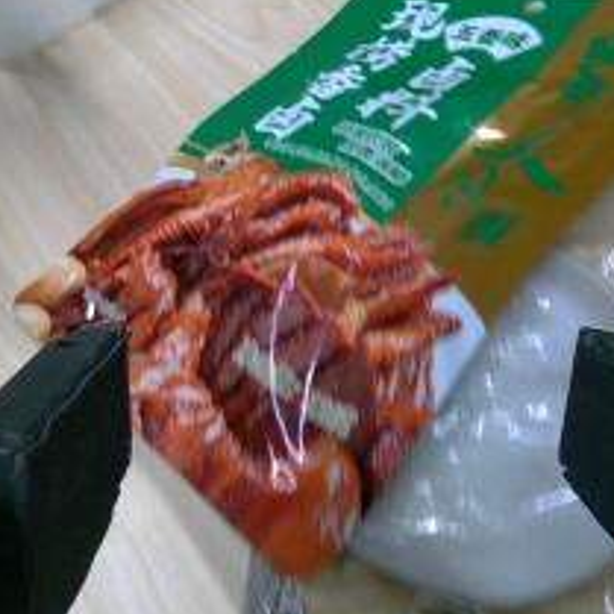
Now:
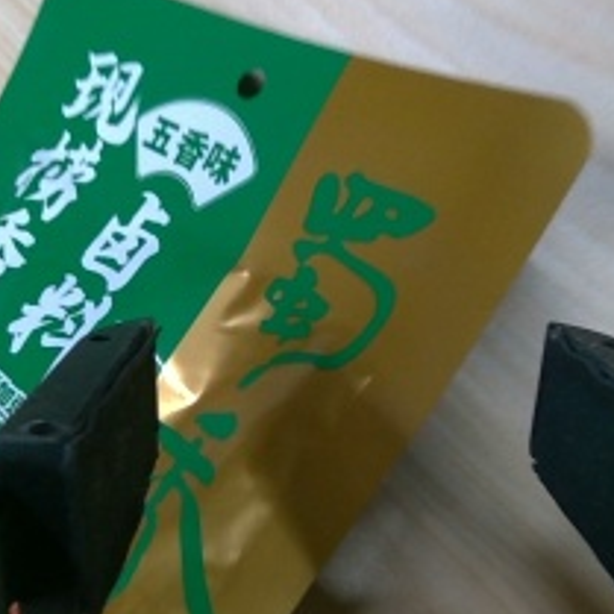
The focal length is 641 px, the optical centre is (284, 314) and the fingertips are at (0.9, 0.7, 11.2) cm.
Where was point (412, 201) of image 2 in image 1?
out of view
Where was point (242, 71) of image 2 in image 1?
[526, 2]
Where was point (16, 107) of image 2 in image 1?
[342, 25]
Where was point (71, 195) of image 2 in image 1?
[393, 61]
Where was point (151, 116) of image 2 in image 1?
[456, 24]
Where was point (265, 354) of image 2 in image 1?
[563, 108]
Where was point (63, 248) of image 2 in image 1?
[391, 80]
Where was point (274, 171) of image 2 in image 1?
[556, 40]
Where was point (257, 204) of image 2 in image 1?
[545, 54]
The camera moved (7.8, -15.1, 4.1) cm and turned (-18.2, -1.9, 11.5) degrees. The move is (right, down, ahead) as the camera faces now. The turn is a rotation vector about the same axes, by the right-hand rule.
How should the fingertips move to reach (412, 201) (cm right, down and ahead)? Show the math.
In image 1: out of view, so can't triangulate
Depth ≈ 11.9 cm
Right of the camera = (x - centre x) · depth / focal length = (412 - 284) · 11.9 / 641 = 2.4 cm
Down from the camera = (y - centre y) · depth / focal length = (201 - 314) · 11.9 / 641 = -2.1 cm
Offset = (right, down, depth) - fingertips = (2.4, -2.1, 11.9) - (0.9, 0.7, 11.2) = (1.5, -2.8, 0.7) cm
Between the fingers? no
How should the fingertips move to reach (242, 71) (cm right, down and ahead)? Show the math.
In image 1: (526, 2)
Lens distortion: small
Without the rotation = (526, 2) rotated by (18.2, 1.9, -11.5) degrees = (509, -378)
Parallax in y = -378 - 71 = -449 px
Pixels from centre = -378 - 314 = -692 px
Depth = (focal length · move down - pixels from centre · move ahead) / parallax = (641 · (-15.1) - (-692) · 4.1) / (-449) = (-9679.1 - (-2837.2)) / (-449) = -6841.9 / (-449) = 15.2 cm
Right of the camera = (x - centre x) · depth / focal length = (242 - 284) · 15.2 / 641 = -1.0 cm
Down from the camera = (y - centre y) · depth / focal length = (71 - 314) · 15.2 / 641 = -5.8 cm
Offset = (right, down, depth) - fingertips = (-1.0, -5.8, 15.2) - (0.9, 0.7, 11.2) = (-1.9, -6.5, 4.0) cm
Between the fingers? no
